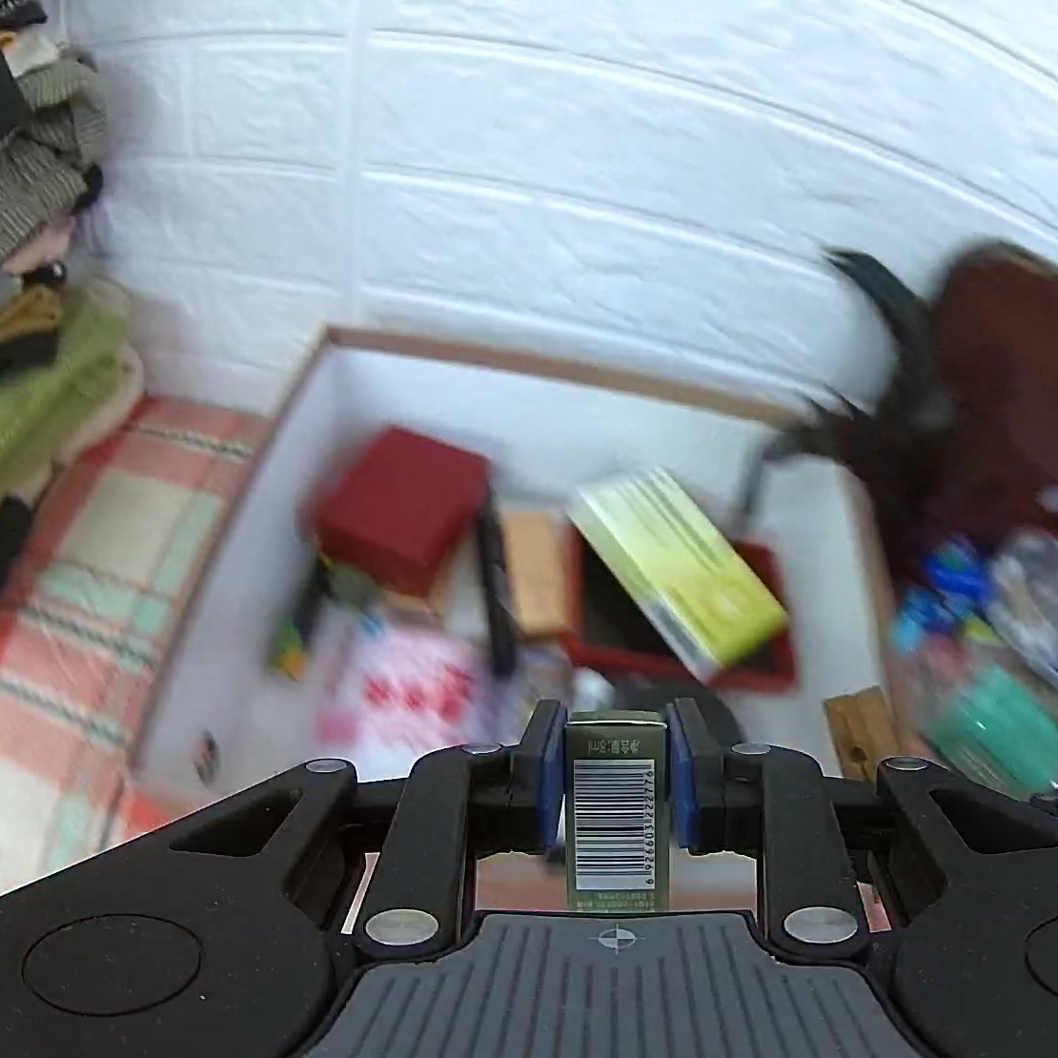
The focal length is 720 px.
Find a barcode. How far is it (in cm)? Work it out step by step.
Position in the image: (611, 794)
Endpoints: (573, 826), (655, 824)
Apparent size = √((655 − 573)² + (826 − 824)²) = 82 px
Actual size ≈ 1.4 cm
Depth = focal length × actual size ÷ apparent size = 720 × 1.4 ÷ 82 = 12.3 cm
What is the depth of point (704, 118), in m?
0.292
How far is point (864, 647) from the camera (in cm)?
33.0
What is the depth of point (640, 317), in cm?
38.7
